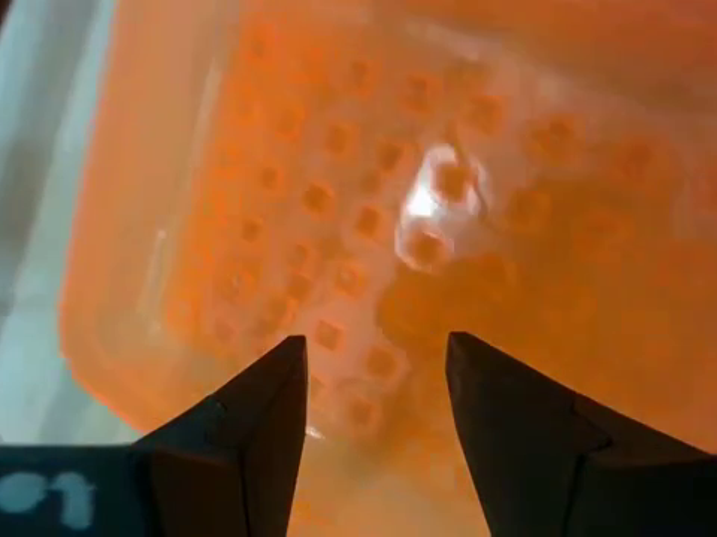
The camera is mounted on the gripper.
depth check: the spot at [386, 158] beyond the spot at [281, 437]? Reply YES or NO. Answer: YES
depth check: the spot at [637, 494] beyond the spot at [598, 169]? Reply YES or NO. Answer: NO
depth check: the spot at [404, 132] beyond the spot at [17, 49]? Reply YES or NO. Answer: NO
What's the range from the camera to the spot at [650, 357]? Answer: about 11.2cm
